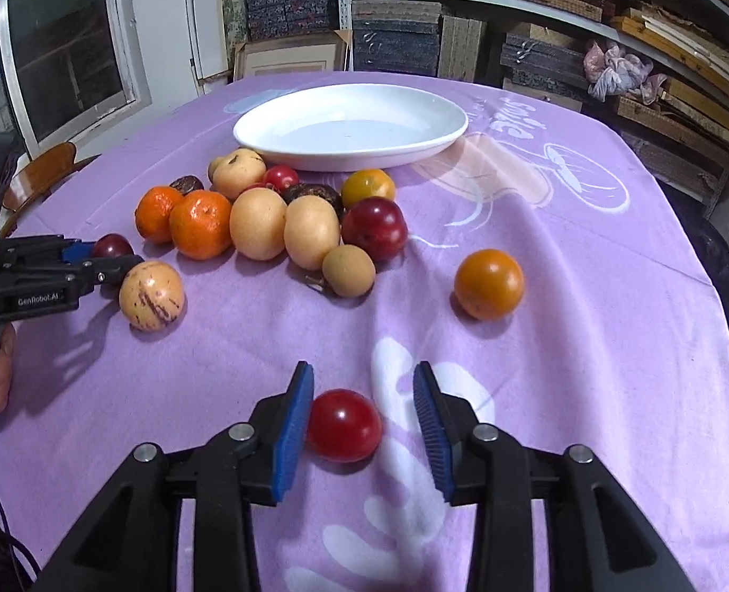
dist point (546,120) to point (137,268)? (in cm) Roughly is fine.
approximately 61 centimeters
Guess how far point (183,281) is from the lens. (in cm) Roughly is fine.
approximately 20 centimeters
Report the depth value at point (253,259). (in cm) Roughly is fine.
approximately 21 centimeters
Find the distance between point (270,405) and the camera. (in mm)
approximately 93 millimeters
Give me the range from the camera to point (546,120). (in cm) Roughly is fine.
approximately 44 centimeters
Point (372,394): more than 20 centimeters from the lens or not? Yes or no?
no
